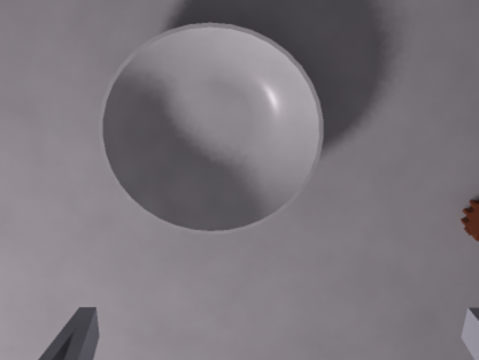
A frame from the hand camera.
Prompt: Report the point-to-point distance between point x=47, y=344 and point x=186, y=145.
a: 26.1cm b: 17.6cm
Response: a: 26.1cm

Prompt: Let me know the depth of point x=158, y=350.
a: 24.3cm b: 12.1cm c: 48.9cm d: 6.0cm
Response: c: 48.9cm

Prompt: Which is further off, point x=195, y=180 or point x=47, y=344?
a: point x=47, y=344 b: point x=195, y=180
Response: a: point x=47, y=344

